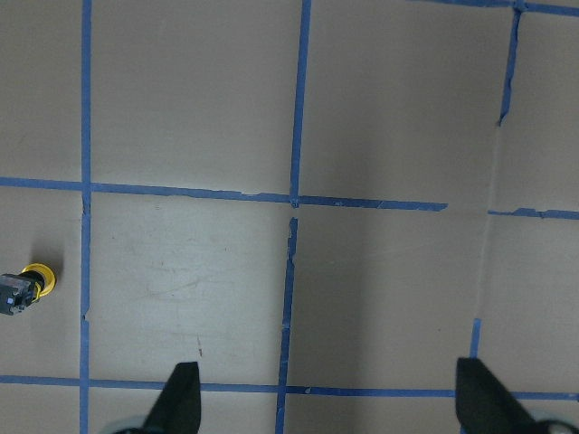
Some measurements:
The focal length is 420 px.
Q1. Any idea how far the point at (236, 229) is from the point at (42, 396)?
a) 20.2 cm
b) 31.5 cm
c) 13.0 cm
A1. b

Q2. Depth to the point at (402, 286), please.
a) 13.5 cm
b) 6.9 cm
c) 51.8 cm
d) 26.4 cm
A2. c

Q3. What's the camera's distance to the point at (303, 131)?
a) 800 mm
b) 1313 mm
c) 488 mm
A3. c

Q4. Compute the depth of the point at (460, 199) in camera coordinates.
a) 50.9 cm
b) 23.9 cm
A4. a

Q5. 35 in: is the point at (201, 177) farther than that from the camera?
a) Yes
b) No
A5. b

